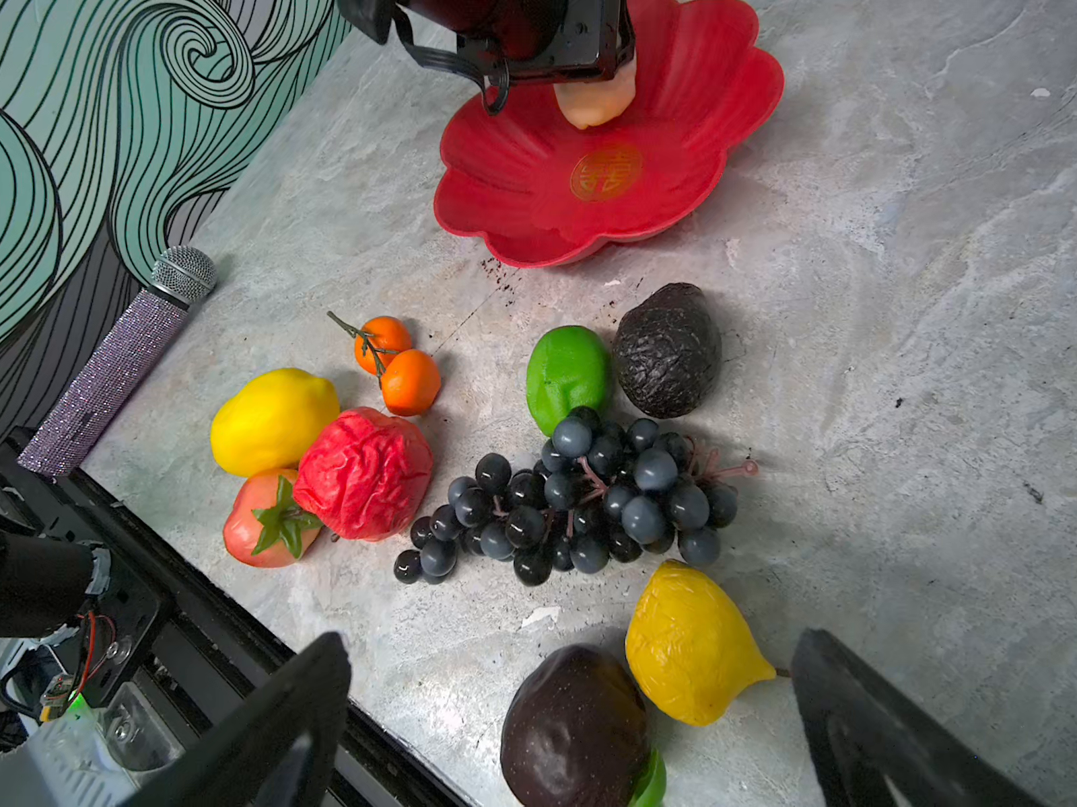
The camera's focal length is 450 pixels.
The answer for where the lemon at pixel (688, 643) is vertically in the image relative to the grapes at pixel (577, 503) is down.
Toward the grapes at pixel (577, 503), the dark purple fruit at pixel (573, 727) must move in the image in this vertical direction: up.
